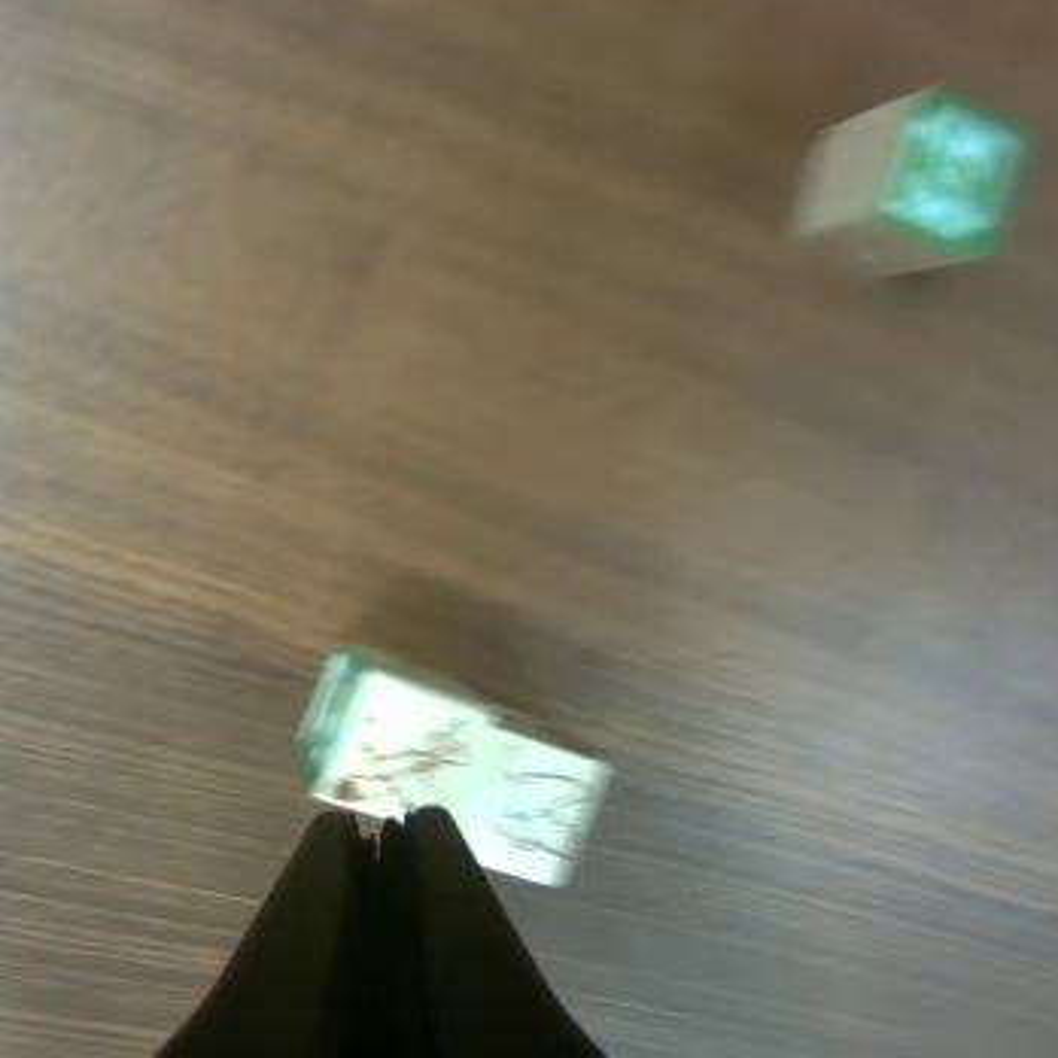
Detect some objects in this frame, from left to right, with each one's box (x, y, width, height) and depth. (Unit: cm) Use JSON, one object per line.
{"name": "green and white box", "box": [295, 648, 316, 240], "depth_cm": 20.2}
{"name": "green and white box", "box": [794, 88, 237, 189], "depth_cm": 21.8}

